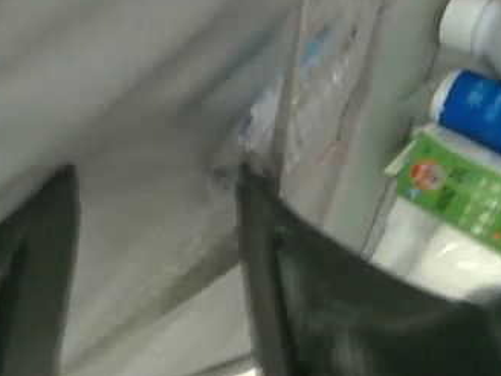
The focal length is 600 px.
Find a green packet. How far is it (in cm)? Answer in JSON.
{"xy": [480, 194], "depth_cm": 27.0}
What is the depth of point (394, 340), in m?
0.044
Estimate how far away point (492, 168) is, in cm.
26.7
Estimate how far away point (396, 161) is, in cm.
29.5
